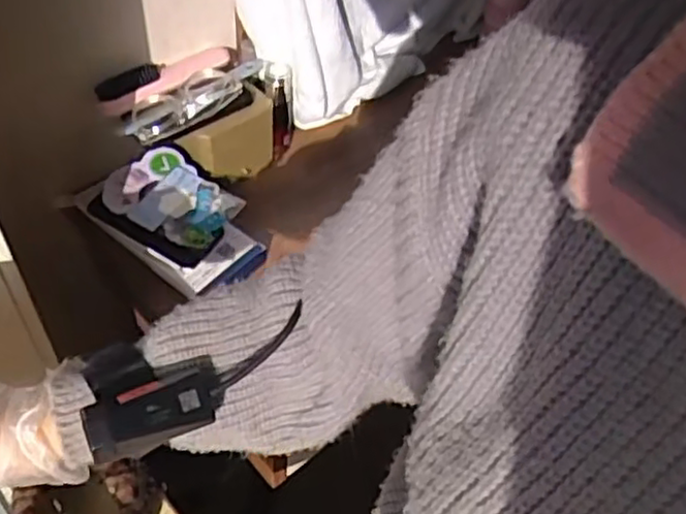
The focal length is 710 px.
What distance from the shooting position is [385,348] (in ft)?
1.347

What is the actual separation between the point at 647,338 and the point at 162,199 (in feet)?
2.399

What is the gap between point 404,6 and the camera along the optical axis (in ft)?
3.709

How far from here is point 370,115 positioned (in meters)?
1.113

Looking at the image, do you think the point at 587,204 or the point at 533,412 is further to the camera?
the point at 533,412

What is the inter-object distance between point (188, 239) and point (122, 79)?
225mm

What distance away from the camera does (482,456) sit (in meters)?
0.260

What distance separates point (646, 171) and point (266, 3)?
29.80 inches

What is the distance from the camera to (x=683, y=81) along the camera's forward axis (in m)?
0.205

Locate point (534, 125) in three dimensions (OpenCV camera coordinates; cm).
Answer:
(6.5, -4.5, 23.9)

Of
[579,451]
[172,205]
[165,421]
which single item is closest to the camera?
[579,451]

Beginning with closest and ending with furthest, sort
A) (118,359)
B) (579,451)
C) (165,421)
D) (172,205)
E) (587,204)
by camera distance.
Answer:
(587,204), (579,451), (165,421), (118,359), (172,205)

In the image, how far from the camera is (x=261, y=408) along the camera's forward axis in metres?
0.441

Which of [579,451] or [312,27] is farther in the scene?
[312,27]

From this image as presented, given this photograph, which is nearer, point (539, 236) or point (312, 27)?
point (539, 236)

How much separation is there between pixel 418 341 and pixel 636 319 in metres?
0.146

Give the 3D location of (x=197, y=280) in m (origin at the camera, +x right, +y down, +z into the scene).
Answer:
(-0.172, 0.028, 0.840)

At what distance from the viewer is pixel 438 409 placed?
29.2 centimetres

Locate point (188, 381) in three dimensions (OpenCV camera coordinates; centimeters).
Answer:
(-8.9, 7.1, 40.7)

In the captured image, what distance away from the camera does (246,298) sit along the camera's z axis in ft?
1.473

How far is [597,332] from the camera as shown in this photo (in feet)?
0.753

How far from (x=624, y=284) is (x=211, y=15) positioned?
2.731 feet
